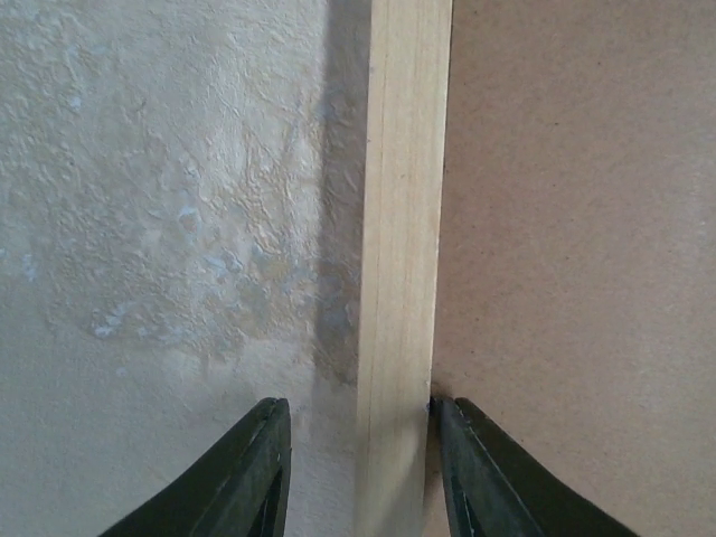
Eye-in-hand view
Prompt: In the wrist camera image, what side-to-side and up-down translation aligns the tool tip with the wood strip seen at column 408, row 28, in inches?
Response: 0.3 in to the right / 3.0 in up.

Prompt: The wood strip seen at column 408, row 28: how far in front of the fingers, along the direction the hand points, in inches?
Response: 0.9 in.

